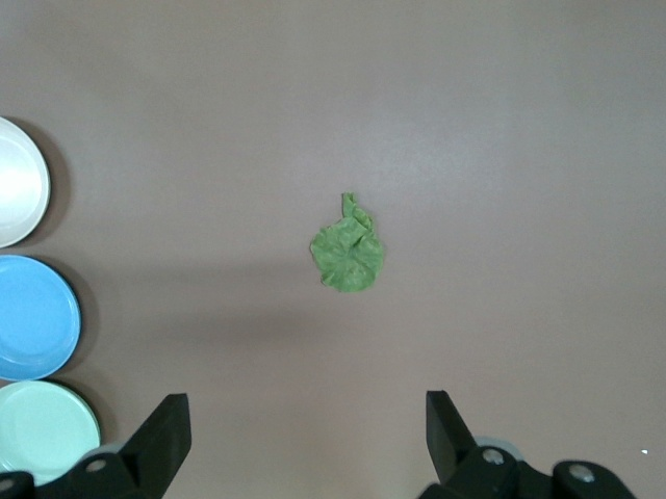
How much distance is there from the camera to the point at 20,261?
60.7cm

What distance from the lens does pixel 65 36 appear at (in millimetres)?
583

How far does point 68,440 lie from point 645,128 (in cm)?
100.9

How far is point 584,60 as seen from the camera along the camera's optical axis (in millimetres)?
571

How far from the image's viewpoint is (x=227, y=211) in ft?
1.997

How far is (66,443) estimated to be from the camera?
25.36 inches

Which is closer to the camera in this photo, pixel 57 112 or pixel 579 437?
pixel 57 112

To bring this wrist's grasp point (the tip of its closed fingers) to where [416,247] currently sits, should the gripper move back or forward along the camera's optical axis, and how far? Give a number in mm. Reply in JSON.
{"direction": "forward", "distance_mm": 446}

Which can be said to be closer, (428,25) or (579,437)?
(428,25)

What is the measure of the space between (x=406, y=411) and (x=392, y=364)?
0.269 ft

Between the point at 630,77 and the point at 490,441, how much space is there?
0.588 m

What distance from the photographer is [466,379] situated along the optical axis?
63.4 centimetres

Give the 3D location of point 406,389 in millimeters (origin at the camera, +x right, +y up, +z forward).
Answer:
(113, -220, 638)

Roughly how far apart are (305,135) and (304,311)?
266mm

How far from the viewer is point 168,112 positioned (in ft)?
1.944

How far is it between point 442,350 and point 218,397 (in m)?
0.366

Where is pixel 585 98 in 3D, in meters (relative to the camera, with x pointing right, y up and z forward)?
(0.362, 0.222, 0.578)

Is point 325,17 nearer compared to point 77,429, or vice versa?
point 325,17

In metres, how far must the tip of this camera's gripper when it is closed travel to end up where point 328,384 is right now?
0.499

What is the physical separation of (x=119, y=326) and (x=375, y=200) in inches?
17.68

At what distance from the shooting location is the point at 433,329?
0.625m

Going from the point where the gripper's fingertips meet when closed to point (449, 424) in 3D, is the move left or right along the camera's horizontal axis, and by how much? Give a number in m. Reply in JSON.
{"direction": "right", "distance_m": 0.045}

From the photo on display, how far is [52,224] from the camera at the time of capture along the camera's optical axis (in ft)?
2.022

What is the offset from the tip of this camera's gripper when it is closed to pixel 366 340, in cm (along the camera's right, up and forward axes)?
(6.0, -8.0, 46.5)

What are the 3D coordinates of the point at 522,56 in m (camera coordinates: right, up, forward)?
(0.269, 0.279, 0.572)
